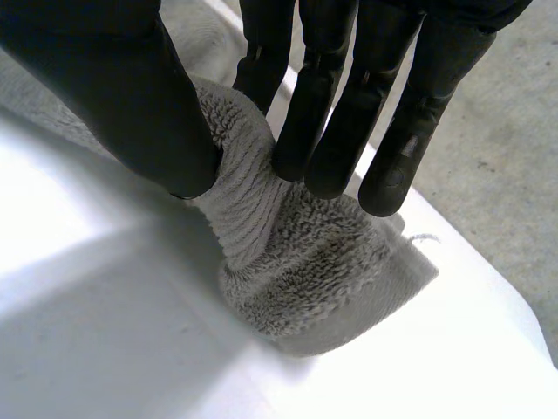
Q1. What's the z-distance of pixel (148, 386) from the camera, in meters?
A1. approximately 0.137 meters

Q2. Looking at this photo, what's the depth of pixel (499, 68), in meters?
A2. approximately 0.523 meters

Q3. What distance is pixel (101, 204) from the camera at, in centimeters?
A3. approximately 18.1 centimeters

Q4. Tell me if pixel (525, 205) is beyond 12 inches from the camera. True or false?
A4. true

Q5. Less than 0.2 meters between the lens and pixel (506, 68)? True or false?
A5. false

